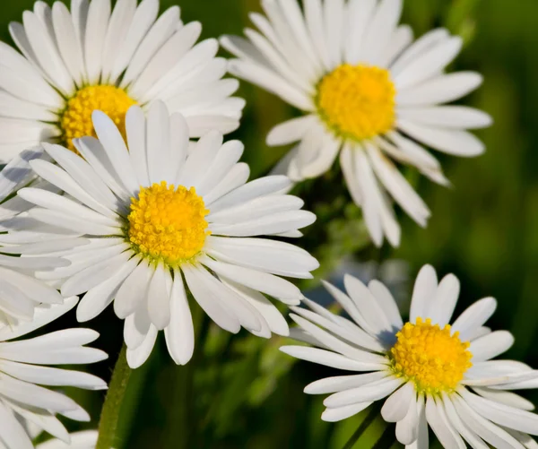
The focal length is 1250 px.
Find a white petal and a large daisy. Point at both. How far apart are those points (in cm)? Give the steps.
White petal: pixel (329, 358), depth: about 11.0 cm
Large daisy: pixel (169, 230), depth: about 11.0 cm
Offset in the image plane: about 1.8 cm
Depth offset = 11.0 - 11.0 = 0.0 cm
Distance = sqrt(offset in the image plane^2 + depth offset^2) = sqrt(1.8^2 + 0.0^2) = 1.8 cm
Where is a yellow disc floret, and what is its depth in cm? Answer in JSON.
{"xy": [430, 357], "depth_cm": 11.4}
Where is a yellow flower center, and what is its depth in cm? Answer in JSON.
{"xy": [168, 223], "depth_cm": 11.0}
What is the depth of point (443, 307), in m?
0.122
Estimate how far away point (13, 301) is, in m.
0.097
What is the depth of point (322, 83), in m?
0.147
